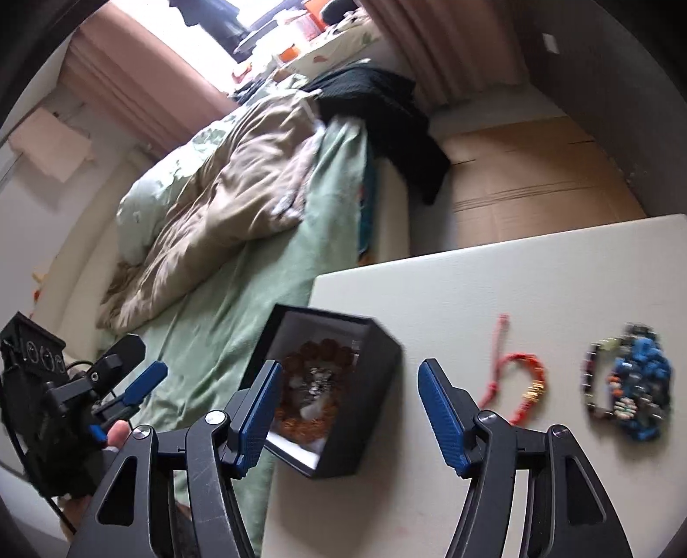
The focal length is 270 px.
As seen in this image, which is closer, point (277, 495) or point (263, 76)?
point (277, 495)

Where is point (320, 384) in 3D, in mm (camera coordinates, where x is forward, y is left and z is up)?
(213, 20, -88)

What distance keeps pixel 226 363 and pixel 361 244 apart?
316mm

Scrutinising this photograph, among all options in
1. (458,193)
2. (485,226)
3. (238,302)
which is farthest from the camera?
(458,193)

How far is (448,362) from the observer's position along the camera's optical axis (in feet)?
0.60

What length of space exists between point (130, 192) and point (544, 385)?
1.51m

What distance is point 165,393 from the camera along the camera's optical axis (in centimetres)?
38.5

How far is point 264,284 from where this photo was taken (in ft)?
1.20

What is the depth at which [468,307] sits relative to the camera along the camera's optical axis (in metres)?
0.20

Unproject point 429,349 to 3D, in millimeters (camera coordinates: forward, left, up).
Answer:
(197, -67, -54)

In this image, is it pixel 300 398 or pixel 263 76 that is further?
pixel 263 76

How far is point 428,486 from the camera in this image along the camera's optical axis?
5.40 inches

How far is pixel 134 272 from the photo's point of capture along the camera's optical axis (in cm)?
116.3

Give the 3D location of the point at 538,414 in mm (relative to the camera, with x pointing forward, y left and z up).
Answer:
(124, -128, -87)

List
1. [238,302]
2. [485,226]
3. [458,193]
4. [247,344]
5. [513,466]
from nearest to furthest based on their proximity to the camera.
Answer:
[513,466] → [247,344] → [238,302] → [485,226] → [458,193]

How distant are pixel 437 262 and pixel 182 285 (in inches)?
20.78

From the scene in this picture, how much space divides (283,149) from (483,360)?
1.888 ft

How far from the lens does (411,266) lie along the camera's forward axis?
24.7 centimetres

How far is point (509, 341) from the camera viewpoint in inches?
6.40

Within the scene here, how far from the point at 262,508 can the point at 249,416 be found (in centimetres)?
22.0

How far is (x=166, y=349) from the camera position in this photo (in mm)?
470

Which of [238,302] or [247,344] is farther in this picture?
[238,302]

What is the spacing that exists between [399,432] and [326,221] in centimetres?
30.5
